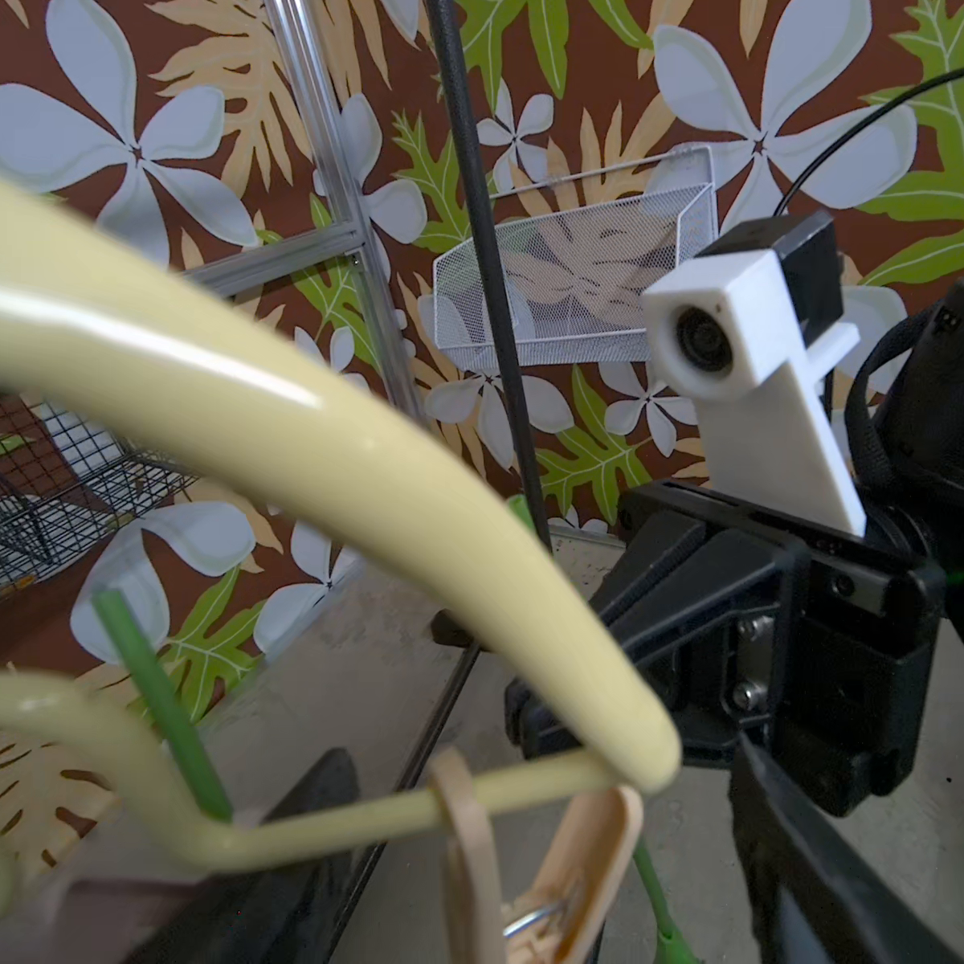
wrist image vertical delta from the gripper's centerline to the tan clothespin at (546, 929) ... Down by 2.8 centimeters
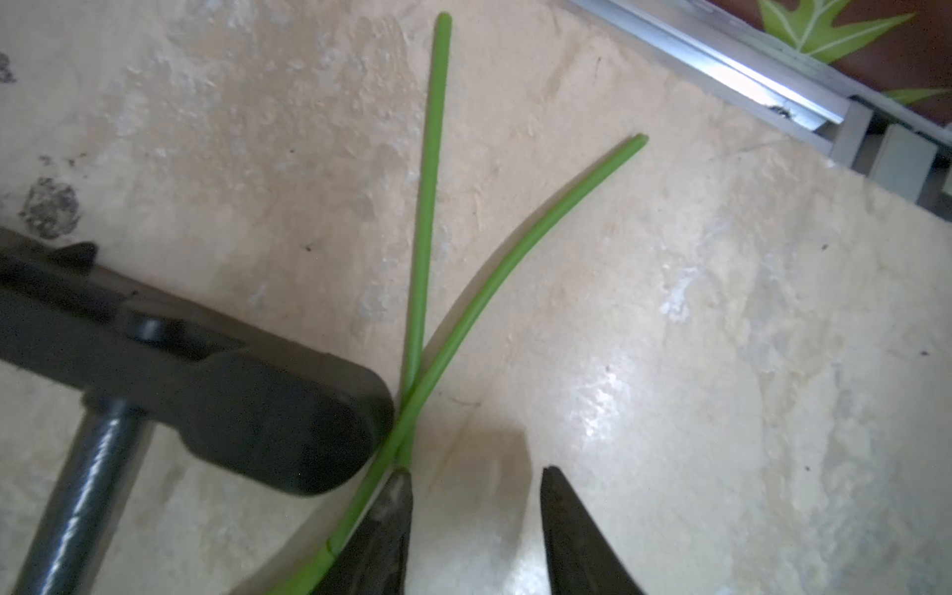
wrist image vertical delta from the gripper's centerline to the green stem at (414, 401) ... Up by 1.4 centimeters
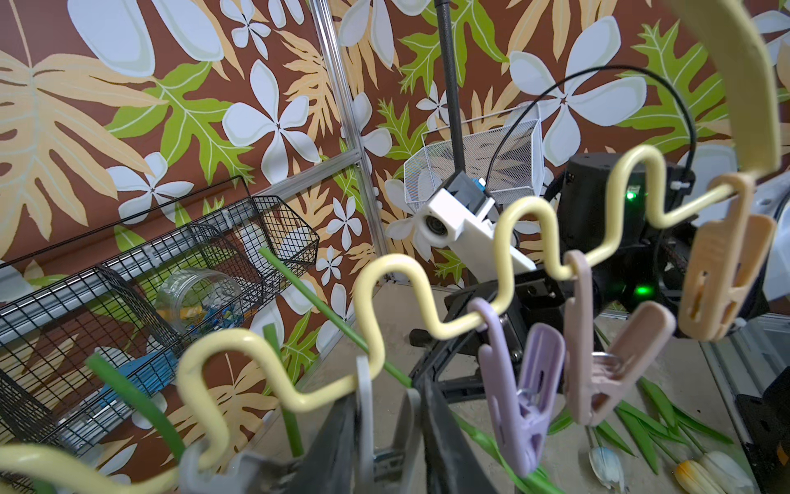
wrist image vertical delta from the gripper's centerline to the pale grey plastic clothespin at (385, 467) ... Down by 1.5 centimeters
